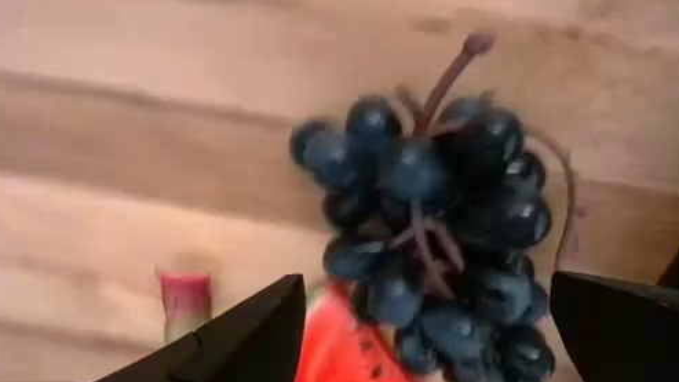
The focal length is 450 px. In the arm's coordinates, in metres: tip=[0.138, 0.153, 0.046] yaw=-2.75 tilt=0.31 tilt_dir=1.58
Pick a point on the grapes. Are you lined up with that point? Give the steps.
Grapes: pixel (442, 228)
Going straight down, the gripper lands at: (436, 209)
Offset right in the picture ≈ 0.003 m
Offset up in the picture ≈ -0.007 m
Picture right, in the arm's axes = (cos(yaw), sin(yaw)) = (cos(-2.75), sin(-2.75)) = (-0.924, -0.382)
Picture up, in the arm's axes = (-sin(yaw), cos(yaw)) = (0.382, -0.924)
Move = offset right × picture right + offset up × picture up = 0.003 × (-0.924, -0.382) + (-0.007) × (0.382, -0.924) = (-0.005, 0.005) m
Goal = tip + move = (0.138, 0.153) + (-0.005, 0.005) = (0.133, 0.158) m
Length of the move = √((-0.005)² + 0.005²) = 0.007 m
Lined up (within 0.02 m)? 0.007 < 0.02, so yes
